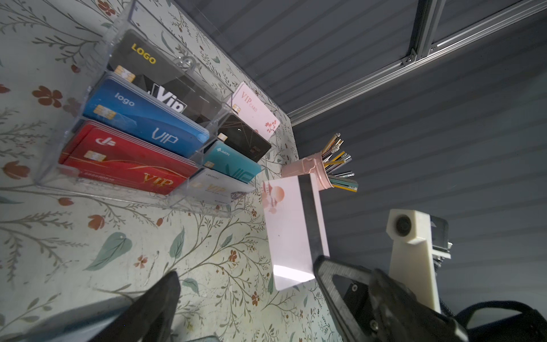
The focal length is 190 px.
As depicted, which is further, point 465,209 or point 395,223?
point 465,209

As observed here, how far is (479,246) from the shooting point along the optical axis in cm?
49.3

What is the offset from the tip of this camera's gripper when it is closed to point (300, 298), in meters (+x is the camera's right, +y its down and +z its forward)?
(0.060, 0.208, 0.322)

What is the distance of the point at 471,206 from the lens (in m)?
0.509

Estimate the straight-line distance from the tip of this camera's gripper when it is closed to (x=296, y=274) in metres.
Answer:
0.081

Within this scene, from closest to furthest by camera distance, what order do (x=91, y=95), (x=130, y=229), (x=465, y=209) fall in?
(x=91, y=95)
(x=130, y=229)
(x=465, y=209)

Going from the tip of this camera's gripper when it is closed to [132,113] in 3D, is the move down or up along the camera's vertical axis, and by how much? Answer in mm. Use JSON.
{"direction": "up", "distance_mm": 92}

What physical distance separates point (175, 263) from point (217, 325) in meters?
0.090

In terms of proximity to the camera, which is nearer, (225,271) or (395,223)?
(395,223)

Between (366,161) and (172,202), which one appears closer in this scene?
(172,202)

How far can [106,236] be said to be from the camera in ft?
0.525

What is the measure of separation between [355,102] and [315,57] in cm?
23.7

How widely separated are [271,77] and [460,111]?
0.551 metres

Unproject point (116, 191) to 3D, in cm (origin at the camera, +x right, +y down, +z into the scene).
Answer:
(-14.3, 1.7, 17.4)

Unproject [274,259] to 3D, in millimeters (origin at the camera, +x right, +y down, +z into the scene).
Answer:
(1, 69, 162)

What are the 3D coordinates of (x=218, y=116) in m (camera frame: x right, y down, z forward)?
(-0.057, -0.053, 0.199)

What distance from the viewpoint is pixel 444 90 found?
22.49 inches

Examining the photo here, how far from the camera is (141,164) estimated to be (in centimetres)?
16.5

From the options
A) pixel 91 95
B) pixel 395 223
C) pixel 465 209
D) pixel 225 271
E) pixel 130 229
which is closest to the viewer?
pixel 91 95

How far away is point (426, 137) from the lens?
57.6cm

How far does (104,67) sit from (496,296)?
817 mm

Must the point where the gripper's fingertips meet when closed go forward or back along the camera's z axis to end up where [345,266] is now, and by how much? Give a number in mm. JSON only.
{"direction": "forward", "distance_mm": 78}

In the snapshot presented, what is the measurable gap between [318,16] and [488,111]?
20.42 inches

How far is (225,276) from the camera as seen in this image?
25.6 centimetres

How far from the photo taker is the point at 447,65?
0.577 meters

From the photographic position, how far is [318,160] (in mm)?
467

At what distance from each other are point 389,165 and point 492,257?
0.311 meters
